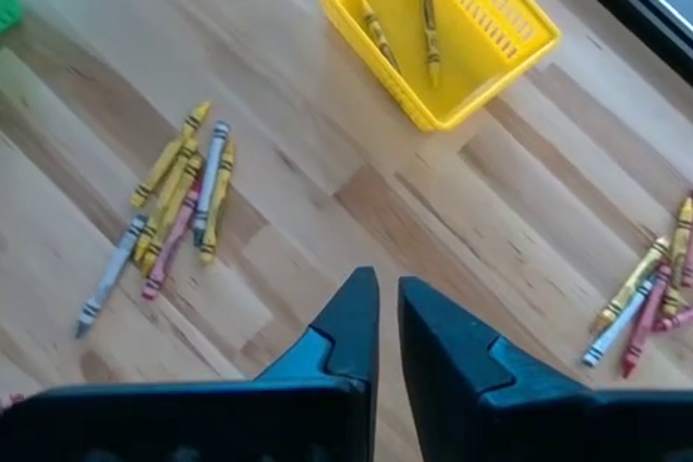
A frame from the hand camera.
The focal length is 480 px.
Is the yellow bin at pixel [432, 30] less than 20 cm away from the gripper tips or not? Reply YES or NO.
NO

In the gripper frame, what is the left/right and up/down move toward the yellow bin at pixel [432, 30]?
right: 5.0 cm; up: 5.5 cm

